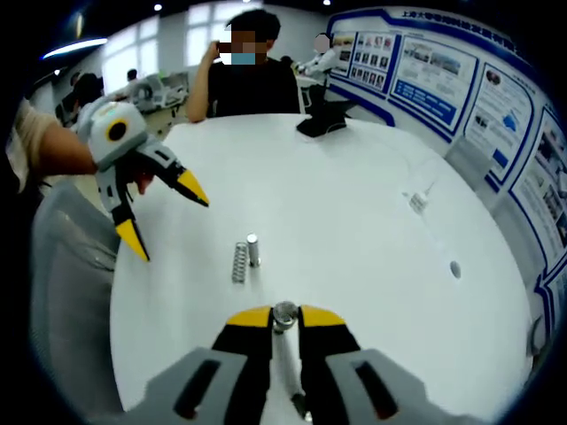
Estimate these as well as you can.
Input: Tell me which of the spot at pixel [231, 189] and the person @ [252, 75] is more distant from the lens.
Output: It would be the person @ [252, 75].
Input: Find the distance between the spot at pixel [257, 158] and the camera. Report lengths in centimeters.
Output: It's about 39.3 centimeters away.
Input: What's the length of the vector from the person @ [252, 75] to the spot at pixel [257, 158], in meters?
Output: Straight line: 0.422 meters.
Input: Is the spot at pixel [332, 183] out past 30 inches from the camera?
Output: No.
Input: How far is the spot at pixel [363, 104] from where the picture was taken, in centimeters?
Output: It's about 256.7 centimeters away.
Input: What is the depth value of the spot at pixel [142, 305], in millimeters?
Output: Maybe 166 millimeters.
